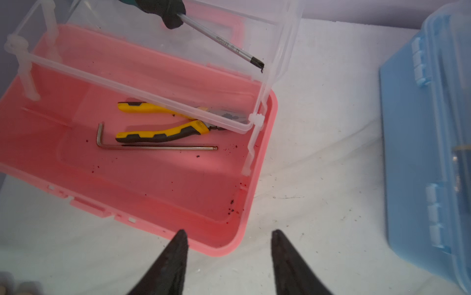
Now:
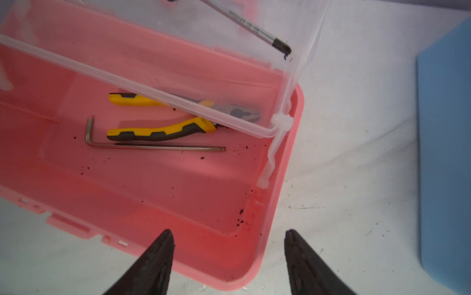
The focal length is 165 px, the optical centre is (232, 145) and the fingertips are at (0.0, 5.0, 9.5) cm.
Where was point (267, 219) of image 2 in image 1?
[248, 198]
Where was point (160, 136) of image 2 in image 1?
[161, 137]
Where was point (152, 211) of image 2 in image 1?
[154, 202]
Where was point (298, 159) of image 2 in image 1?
[280, 156]
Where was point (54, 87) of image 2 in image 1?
[71, 98]
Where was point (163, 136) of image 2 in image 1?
[164, 138]
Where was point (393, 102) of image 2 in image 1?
[361, 106]
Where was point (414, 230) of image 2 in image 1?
[382, 215]
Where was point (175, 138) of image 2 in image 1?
[174, 139]
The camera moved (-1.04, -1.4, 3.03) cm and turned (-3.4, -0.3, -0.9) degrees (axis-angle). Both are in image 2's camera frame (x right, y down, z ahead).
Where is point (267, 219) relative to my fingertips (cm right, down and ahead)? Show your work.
Same point in image 1: (248, 198)
Lens distortion: small
Without the rotation = (248, 198) rotated by (3.4, 0.3, 0.9) degrees = (248, 188)
Shift in y = 188 - 219 = -31 px
Pixels from centre = 188 - 145 = 43 px
Depth = (focal length × move down - pixels from centre × move ahead) / shift = (165 × (-1.4) - 43 × 3.03) / (-31) = (-231 - 130.29) / (-31) = -361.29 / (-31) = 11.7 cm
Right of the camera ≈ 2.5 cm
Down from the camera ≈ 4.8 cm
Offset = (right, down, depth) - fingertips = (2.5, 4.8, 11.7) - (0.0, 5.0, 9.5) = (2.5, -0.2, 2.2) cm
Would closing now pinch that exact spot? no
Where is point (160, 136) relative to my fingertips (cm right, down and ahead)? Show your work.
Same point in image 1: (161, 137)
Lens distortion: small
Without the rotation = (161, 137) rotated by (3.4, 0.3, 0.9) degrees = (162, 126)
Shift in y = 126 - 136 = -10 px
Pixels from centre = 126 - 145 = -19 px
Depth = (focal length × move down - pixels from centre × move ahead) / shift = (165 × (-1.4) - (-19) × 3.03) / (-10) = (-231 - (-57.57)) / (-10) = -173.43 / (-10) = 17.3 cm
Right of the camera = (x - centre x) × depth / focal length = (160 - 232) × 17.3 / 165 = -7.5 cm
Down from the camera = (y - centre y) × depth / focal length = (136 - 145) × 17.3 / 165 = -0.9 cm
Offset = (right, down, depth) - fingertips = (-7.5, -0.9, 17.3) - (0.0, 5.0, 9.5) = (-7.5, -5.9, 7.8) cm
Would closing now pinch that exact spot? no
